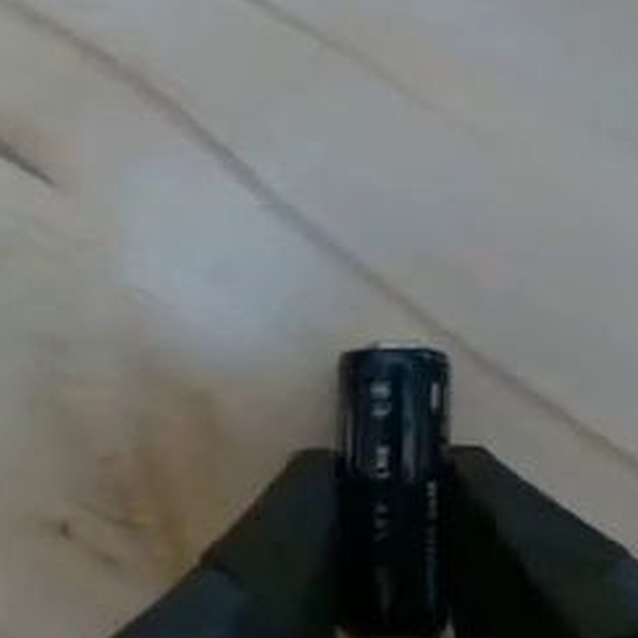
length estimate for the small battery: 3.2 cm
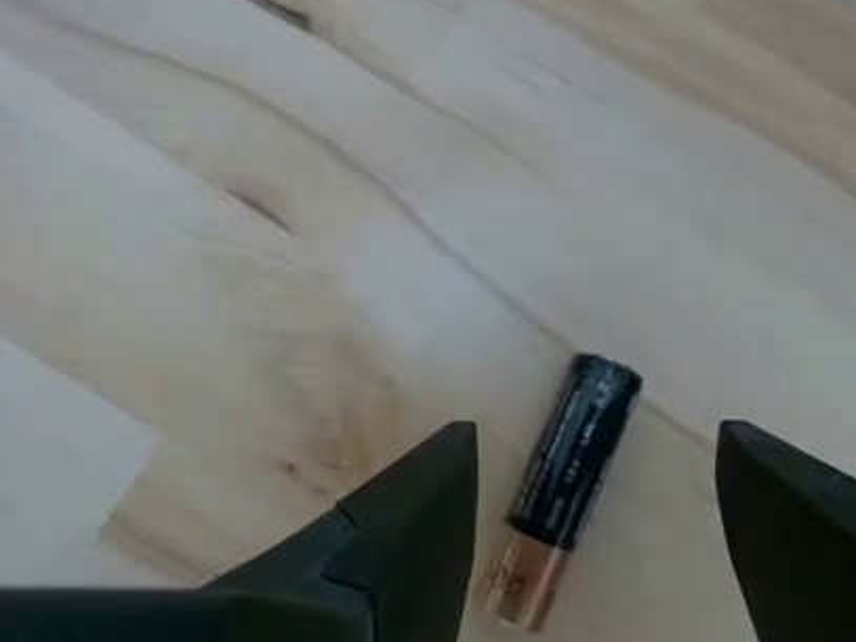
length estimate for the copper-and-black battery at (x=579, y=438): 5.0 cm
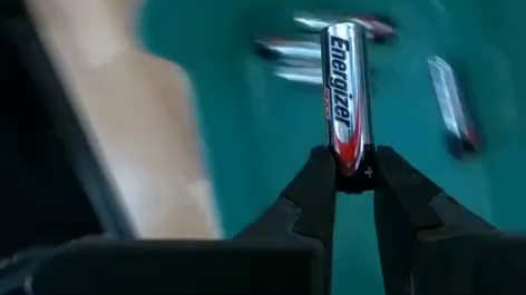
length estimate for the silvery Energizer battery at (x=346, y=86): 4.7 cm
